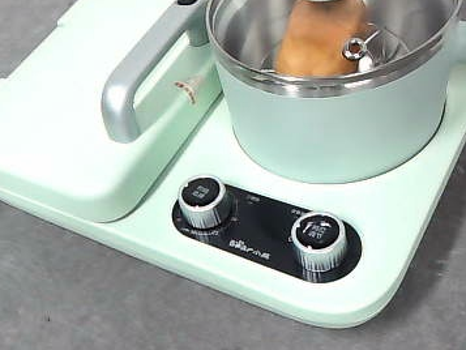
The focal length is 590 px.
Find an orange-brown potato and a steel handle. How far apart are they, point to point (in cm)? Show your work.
Orange-brown potato: pixel (319, 29), depth ≈ 36.7 cm
Steel handle: pixel (182, 18), depth ≈ 42.7 cm
Difference across the image ≈ 9.2 cm
Depth difference = 42.7 − 36.7 = 6.0 cm
Total distance = √(difference across the image² + depth difference²) = √(9.2² + 6.0²) = 11.0 cm
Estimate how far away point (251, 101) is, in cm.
37.5
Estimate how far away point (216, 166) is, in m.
0.434
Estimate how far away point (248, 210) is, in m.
0.401
